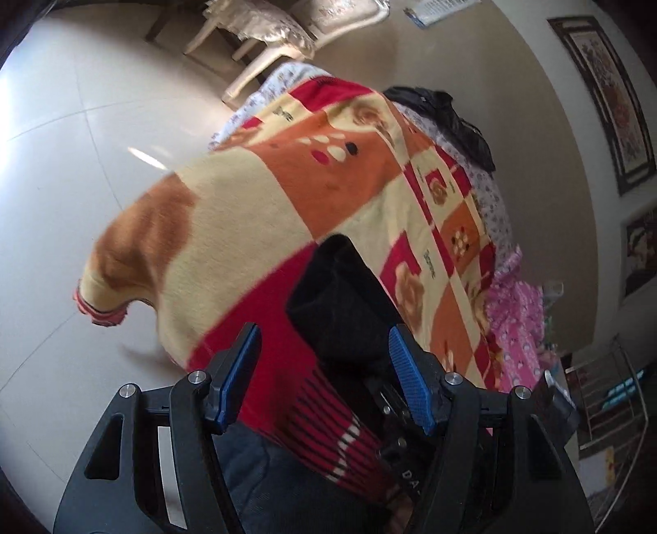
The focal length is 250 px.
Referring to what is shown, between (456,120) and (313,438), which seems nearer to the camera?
(313,438)

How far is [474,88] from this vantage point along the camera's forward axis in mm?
1070

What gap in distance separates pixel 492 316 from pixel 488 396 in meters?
1.47

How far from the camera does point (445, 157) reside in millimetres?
936

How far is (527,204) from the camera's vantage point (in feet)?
3.76

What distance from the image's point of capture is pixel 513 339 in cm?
115.5

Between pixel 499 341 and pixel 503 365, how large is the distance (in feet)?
0.54

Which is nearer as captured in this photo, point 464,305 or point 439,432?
point 439,432

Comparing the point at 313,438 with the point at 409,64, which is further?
the point at 409,64

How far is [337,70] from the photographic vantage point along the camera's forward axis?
4.384 feet

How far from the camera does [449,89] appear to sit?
45.52 inches

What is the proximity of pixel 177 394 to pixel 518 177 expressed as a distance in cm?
171.5

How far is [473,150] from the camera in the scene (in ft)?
3.38

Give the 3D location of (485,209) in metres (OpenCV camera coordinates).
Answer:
(0.799, -0.293, 1.049)

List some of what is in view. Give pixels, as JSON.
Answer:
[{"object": "pale tiled floor", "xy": [82, 164]}]

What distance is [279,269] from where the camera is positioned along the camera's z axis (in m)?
0.19

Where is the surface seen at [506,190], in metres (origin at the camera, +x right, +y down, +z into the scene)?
(1.095, -0.473, 1.188)

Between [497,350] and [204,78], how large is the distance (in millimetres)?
2341
